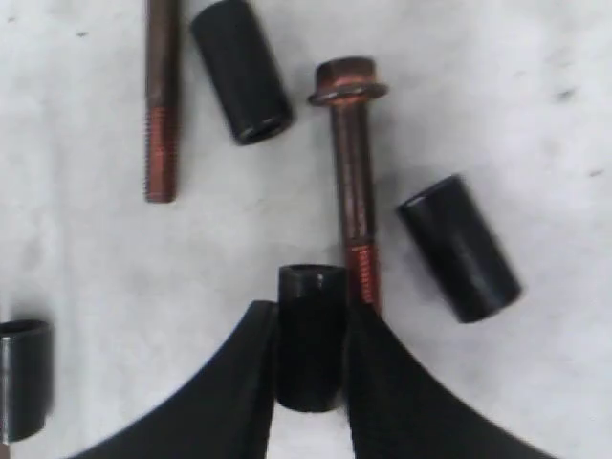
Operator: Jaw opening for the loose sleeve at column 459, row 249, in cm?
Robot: 1.8 cm or so.
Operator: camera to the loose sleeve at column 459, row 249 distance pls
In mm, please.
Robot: Close to 118 mm.
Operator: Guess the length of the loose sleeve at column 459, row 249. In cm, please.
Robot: It's 3.5 cm long.
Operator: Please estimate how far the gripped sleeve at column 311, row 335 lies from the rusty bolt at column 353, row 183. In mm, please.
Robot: I'd say 42 mm.
